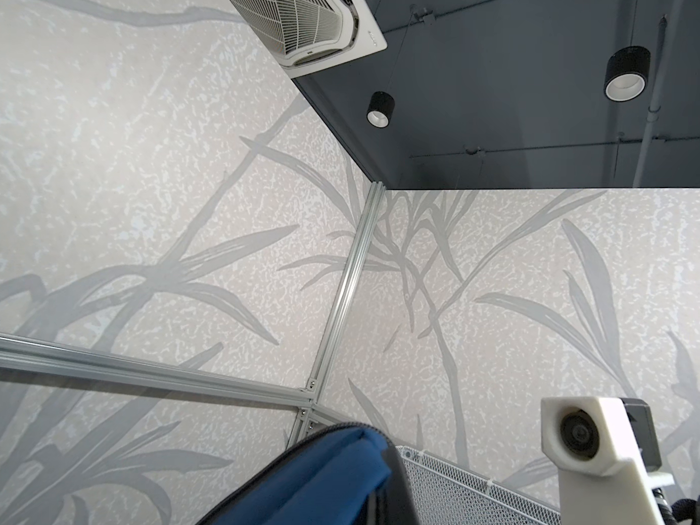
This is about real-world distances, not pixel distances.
* **pixel column 34, row 320–pixel column 25, row 169 distance:** 16.6 centimeters
* **camera depth of pixel column 25, row 169:** 42.7 centimeters
* **pixel column 139, row 212 depth estimate:** 52.2 centimeters
* **range pixel column 187, row 31 to pixel column 514, row 218:** 67.9 centimeters
* **sensor-to-pixel column 514, row 218 distance:** 73.1 centimeters
* **pixel column 34, row 320 depth from viewpoint:** 44.3 centimeters
* **pixel column 124, row 292 camera distance:** 51.5 centimeters
